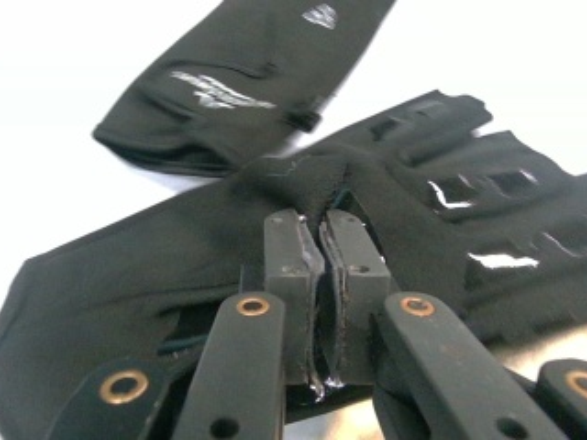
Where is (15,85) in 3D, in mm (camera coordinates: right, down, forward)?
(-158, -77, 217)

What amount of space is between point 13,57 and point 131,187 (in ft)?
0.418

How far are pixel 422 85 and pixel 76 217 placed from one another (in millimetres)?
186

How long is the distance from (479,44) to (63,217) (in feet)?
0.775

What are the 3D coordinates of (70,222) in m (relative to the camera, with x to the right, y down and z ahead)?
(-0.102, 0.001, 0.177)

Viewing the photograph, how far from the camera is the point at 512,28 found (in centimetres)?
23.3

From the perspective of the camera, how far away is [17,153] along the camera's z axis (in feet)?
0.642

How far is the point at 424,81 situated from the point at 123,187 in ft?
0.538

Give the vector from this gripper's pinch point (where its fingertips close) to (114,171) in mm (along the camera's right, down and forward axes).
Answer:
(-91, -30, 78)

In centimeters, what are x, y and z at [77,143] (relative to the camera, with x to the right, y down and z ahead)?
(-11.0, -3.9, 19.7)

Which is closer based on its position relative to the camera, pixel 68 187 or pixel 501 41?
pixel 68 187

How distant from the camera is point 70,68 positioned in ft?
0.728

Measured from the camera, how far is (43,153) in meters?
0.195

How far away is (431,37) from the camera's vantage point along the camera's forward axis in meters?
0.230

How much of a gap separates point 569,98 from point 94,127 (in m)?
0.244

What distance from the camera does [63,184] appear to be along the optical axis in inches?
7.33

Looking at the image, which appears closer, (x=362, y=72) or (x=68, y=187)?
(x=68, y=187)

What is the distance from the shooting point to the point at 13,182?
0.615 feet

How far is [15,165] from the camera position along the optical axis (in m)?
0.192

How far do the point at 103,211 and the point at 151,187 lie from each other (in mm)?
24

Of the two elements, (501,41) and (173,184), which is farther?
(501,41)

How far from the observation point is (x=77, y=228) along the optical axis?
17.6cm

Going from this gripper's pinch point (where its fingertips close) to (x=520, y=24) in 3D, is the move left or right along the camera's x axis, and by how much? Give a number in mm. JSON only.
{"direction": "right", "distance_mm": 127}

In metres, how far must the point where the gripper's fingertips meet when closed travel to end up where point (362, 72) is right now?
0.144
